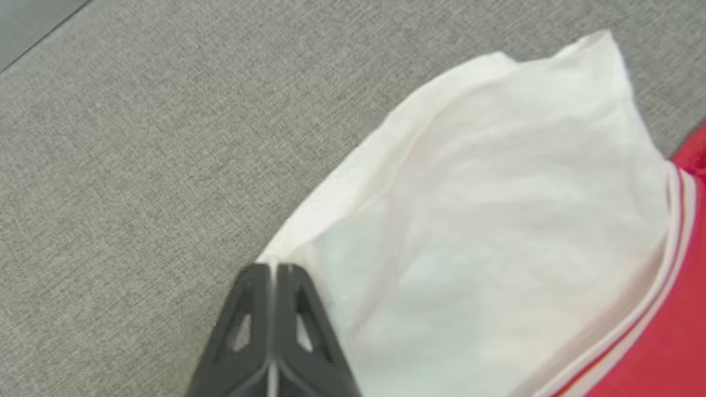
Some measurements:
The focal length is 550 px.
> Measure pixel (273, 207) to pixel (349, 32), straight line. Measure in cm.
7.4 cm
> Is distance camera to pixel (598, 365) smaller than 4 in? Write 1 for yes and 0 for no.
0
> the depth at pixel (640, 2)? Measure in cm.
21.6 cm
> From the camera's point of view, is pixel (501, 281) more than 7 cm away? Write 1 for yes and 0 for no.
1
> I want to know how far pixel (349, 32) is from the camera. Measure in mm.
212 mm
